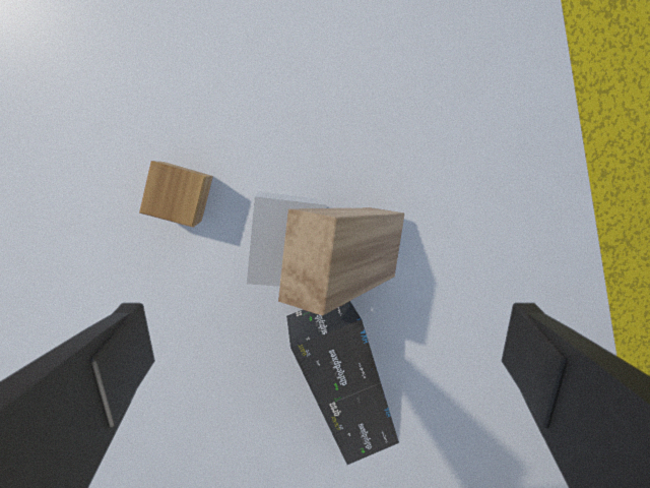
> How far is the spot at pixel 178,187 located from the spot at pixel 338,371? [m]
0.143 meters
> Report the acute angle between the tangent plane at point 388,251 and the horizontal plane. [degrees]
53°
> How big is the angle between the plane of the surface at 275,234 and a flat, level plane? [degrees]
0°
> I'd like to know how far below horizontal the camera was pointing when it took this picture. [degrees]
77°
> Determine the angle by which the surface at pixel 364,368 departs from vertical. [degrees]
69°
